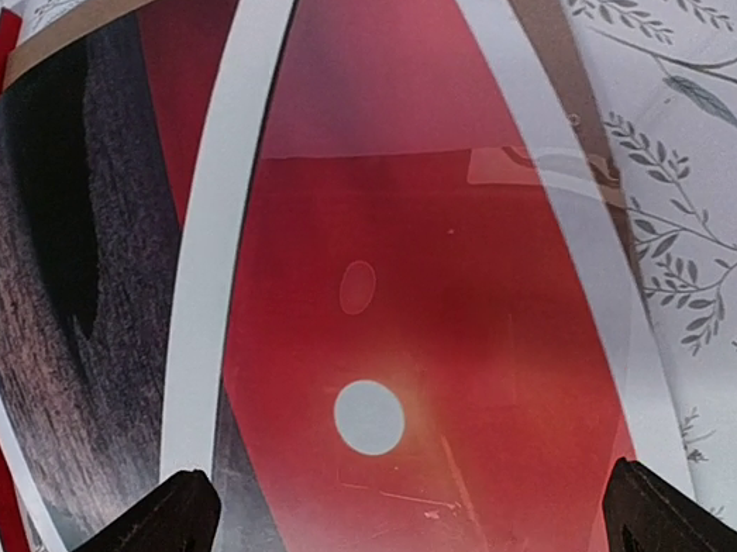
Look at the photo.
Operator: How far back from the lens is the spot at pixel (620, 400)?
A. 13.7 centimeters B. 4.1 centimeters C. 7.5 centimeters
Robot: A
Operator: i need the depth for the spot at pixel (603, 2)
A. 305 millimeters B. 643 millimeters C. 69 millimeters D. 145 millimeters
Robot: D
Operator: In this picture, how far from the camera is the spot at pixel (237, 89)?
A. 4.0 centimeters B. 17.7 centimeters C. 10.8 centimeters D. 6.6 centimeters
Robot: B
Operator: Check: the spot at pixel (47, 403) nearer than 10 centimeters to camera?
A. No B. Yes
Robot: A
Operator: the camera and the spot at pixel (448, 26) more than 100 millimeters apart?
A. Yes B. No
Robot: A
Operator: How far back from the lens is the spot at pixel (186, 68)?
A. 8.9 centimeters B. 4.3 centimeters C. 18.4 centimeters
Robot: C
